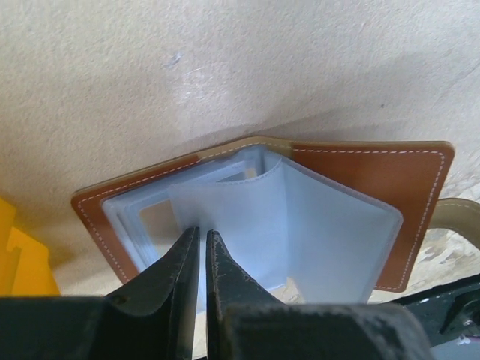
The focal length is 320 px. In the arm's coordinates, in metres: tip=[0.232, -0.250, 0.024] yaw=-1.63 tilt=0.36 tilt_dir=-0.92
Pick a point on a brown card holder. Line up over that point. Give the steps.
Brown card holder: pixel (394, 172)
Going straight down, the gripper lands at: (198, 223)
Offset right in the picture ≈ 0.073 m
Offset up in the picture ≈ 0.037 m
Picture right, in the arm's axes = (cos(yaw), sin(yaw)) = (cos(-1.63), sin(-1.63)) = (-0.059, -0.998)
Picture up, in the arm's axes = (-sin(yaw), cos(yaw)) = (0.998, -0.059)
Move = offset right · picture right + offset up · picture up = 0.073 · (-0.059, -0.998) + 0.037 · (0.998, -0.059) = (0.033, -0.075) m
New position = tip + move = (0.232, -0.250) + (0.033, -0.075) = (0.265, -0.325) m
Distance to move = √(0.033² + (-0.075)²) = 0.082 m
Lined up before the move (within 0.02 m)? 0.082 ≥ 0.02, so no
